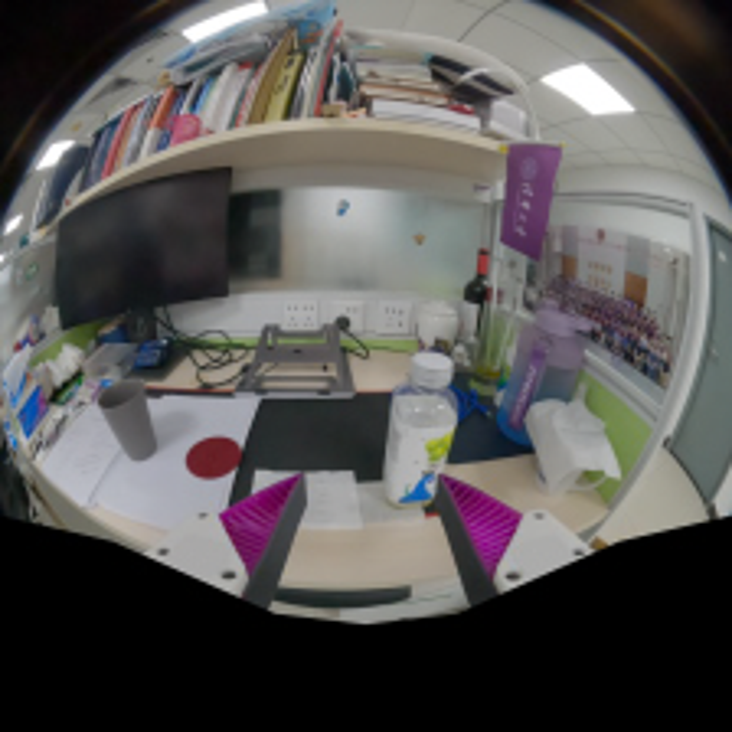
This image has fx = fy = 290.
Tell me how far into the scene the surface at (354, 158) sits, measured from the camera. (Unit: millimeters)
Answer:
512 mm
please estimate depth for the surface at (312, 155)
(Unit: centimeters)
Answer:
47.7 cm
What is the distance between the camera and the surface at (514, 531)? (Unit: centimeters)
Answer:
8.0 cm
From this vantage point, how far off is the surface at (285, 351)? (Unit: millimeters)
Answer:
582 mm
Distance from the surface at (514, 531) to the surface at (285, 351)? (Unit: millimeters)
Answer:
557 mm
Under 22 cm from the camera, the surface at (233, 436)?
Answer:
no
